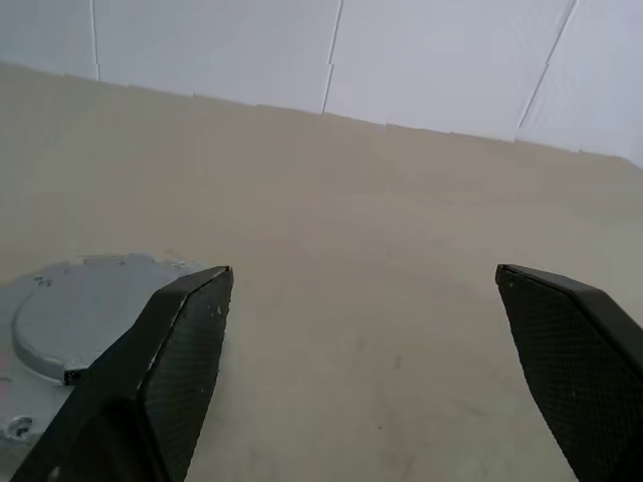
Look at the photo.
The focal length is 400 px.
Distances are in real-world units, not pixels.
The vector from the spot at pixel (544, 330) to the spot at pixel (89, 58) has a length of 31.6 inches.
Relative to the spot at pixel (386, 341), the spot at pixel (99, 14) is further back by 16.4 inches.
From the lens, the spot at pixel (544, 330) is about 3.2 inches away.
